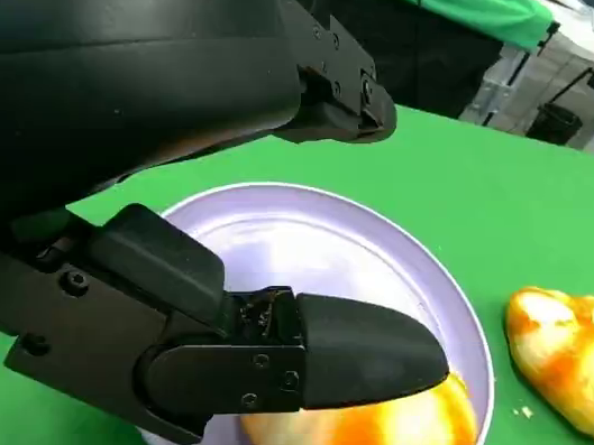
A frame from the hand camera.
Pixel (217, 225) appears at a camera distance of 28.0 centimetres.
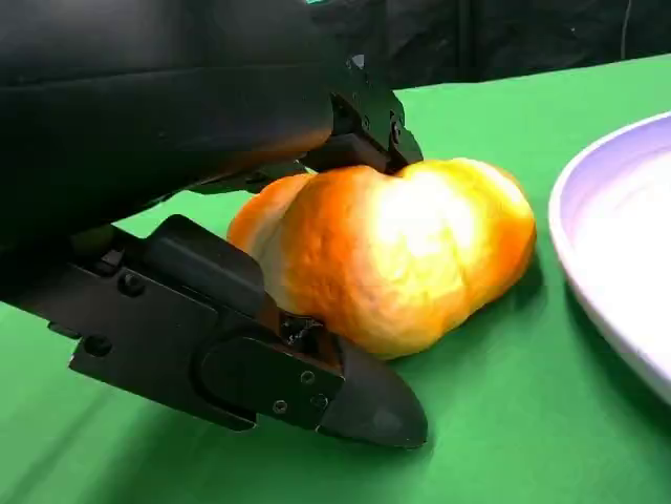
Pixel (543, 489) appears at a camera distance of 8.8 centimetres.
